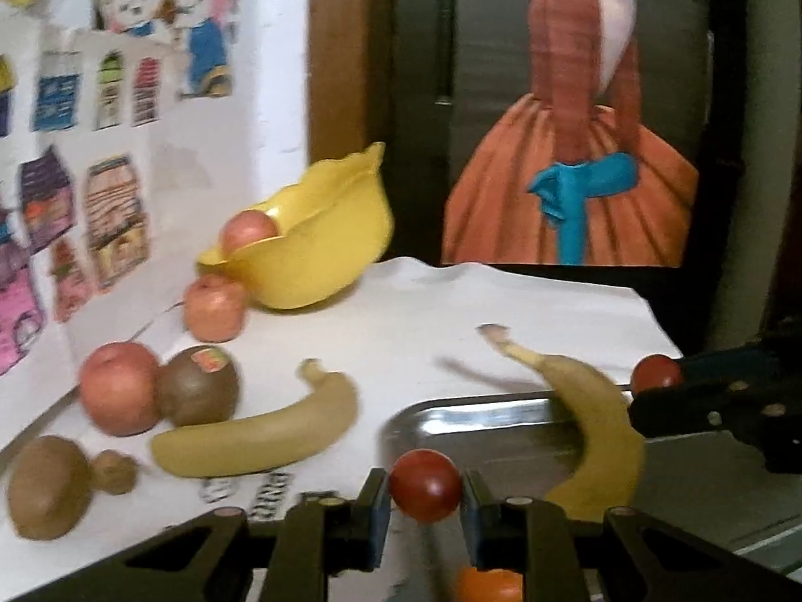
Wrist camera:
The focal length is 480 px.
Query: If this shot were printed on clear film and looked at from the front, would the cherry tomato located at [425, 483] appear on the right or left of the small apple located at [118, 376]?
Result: Right.
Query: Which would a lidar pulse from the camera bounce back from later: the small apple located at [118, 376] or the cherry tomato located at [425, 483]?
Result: The small apple.
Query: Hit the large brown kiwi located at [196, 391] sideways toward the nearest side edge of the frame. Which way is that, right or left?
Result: Left.
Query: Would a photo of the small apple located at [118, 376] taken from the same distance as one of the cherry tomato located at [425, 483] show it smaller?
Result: No.
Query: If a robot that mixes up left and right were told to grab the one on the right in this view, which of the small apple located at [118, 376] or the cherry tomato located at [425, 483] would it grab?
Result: The small apple.
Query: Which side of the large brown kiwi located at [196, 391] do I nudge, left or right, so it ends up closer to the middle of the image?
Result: Left.
